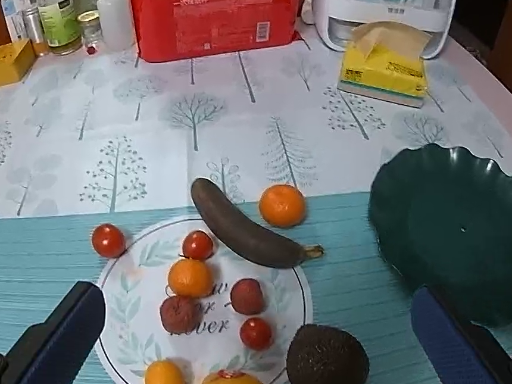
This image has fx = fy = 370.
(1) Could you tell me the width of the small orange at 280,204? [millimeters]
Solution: 47 mm
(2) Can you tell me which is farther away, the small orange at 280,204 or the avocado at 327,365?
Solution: the small orange
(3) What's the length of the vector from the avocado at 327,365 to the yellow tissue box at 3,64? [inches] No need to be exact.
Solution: 28 in
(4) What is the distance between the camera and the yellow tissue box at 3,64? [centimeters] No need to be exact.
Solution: 56 cm
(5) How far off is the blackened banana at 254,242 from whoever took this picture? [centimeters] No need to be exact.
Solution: 33 cm
